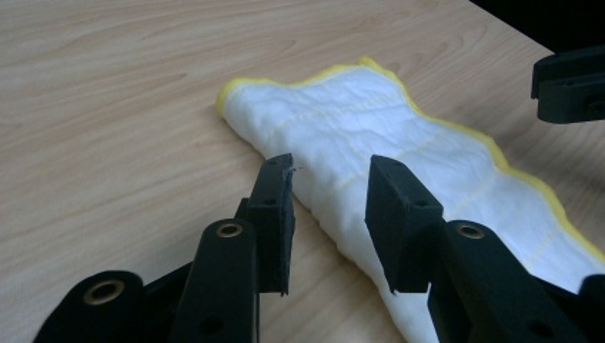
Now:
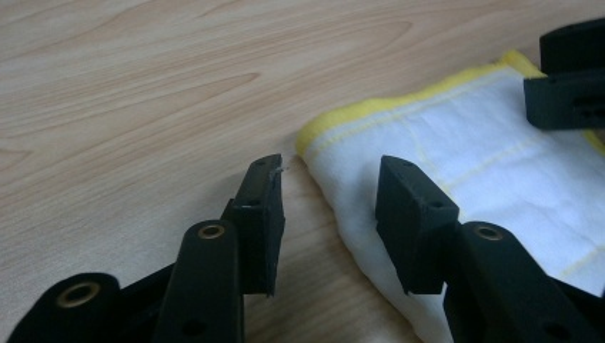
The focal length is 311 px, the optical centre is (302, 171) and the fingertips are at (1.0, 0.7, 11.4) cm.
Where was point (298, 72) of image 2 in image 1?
[215, 72]
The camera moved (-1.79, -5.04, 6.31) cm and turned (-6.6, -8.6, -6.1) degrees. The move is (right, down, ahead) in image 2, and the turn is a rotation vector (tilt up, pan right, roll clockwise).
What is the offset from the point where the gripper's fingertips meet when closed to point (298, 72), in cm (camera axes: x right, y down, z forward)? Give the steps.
Match in image 1: (215, 72)
Lens distortion: small
Without the rotation = (215, 72) rotated by (6.6, 8.6, 6.1) degrees = (274, 28)
Disparity in y = 28 - 72 = -44 px
Pixels from centre = 28 - 171 = -143 px
Depth = (focal length * move down - pixels from centre * move ahead) / disparity = (311 * (-5.04) - (-143) * 6.31) / (-44) = (-1567.44 - (-902.33)) / (-44) = -665.11 / (-44) = 15.1 cm
Right of the camera = (x - centre x) * depth / focal length = (298 - 302) * 15.1 / 311 = -0.2 cm
Down from the camera = (y - centre y) * depth / focal length = (72 - 171) * 15.1 / 311 = -4.8 cm
From the fingertips = (right, down, depth) - fingertips = (-0.2, -4.8, 15.1) - (1.0, 0.7, 11.4) = (-1.2, -5.5, 3.7) cm
Between the fingers? no
